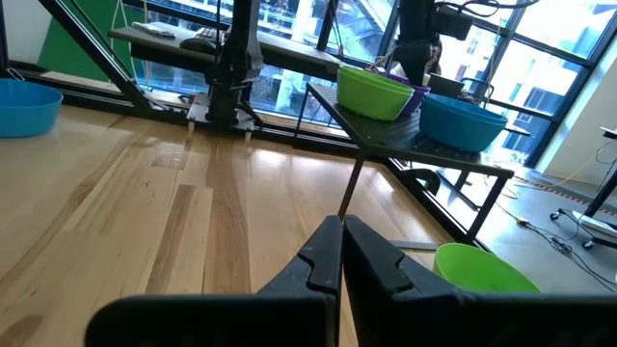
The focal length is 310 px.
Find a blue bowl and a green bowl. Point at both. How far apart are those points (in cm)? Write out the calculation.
Blue bowl: pixel (464, 129), depth ≈ 41.1 cm
Green bowl: pixel (376, 99), depth ≈ 43.9 cm
Offset across the image ≈ 11.9 cm
Depth offset = 43.9 - 41.1 = 2.8 cm
Distance = √(offset across the image² + depth offset²) = √(11.9² + 2.8²) = 12.2 cm
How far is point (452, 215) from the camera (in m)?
0.52
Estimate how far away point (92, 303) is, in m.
0.24
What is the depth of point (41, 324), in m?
0.21
